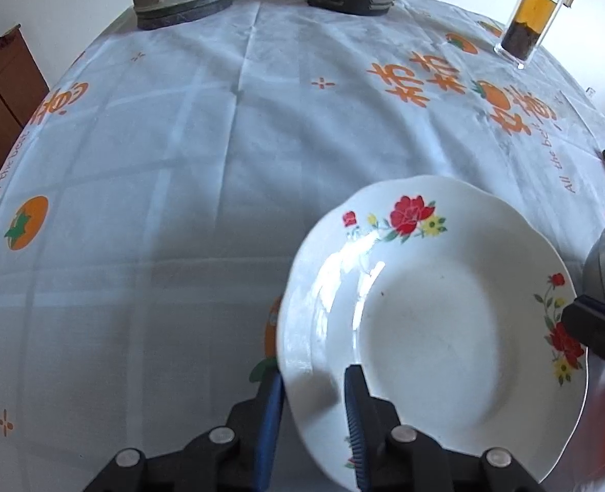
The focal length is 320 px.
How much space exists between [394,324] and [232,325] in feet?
0.283

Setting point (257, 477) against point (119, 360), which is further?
point (119, 360)

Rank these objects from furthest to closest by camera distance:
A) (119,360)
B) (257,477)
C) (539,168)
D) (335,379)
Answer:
(539,168)
(119,360)
(335,379)
(257,477)

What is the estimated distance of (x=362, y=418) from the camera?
0.079 meters

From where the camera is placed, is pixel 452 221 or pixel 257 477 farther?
pixel 452 221

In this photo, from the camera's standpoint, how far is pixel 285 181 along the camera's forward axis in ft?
0.690

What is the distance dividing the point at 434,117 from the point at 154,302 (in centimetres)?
27.2

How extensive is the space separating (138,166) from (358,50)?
0.865 feet

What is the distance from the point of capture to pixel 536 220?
0.212 meters

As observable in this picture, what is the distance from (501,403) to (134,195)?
27.3 centimetres

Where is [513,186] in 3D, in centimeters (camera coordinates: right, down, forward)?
(18.3, -6.0, 22.7)

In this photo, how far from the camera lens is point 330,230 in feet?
0.468

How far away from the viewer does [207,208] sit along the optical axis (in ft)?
0.652

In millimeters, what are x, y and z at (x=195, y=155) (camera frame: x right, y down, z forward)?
(-80, -70, 220)

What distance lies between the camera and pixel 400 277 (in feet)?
0.529

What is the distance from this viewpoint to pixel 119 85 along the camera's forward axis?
276 millimetres

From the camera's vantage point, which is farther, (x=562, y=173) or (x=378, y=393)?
(x=562, y=173)

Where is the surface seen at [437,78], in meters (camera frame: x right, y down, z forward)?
(0.146, -0.195, 0.293)

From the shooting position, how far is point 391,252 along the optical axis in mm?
160

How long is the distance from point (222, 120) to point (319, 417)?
22.7cm

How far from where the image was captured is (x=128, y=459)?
57 mm

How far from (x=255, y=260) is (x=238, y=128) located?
11.8 cm

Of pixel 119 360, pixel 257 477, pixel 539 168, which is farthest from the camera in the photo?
pixel 539 168
